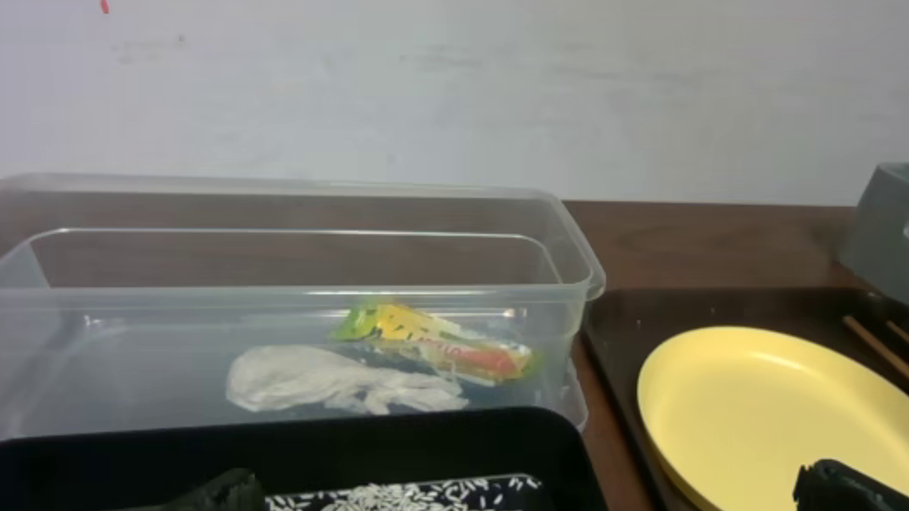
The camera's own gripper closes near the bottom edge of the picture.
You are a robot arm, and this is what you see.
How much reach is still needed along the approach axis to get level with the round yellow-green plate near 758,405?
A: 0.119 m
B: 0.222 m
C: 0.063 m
B
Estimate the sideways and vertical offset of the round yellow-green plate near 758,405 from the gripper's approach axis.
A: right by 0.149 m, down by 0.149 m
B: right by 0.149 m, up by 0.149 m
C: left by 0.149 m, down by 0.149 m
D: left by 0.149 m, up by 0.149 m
A
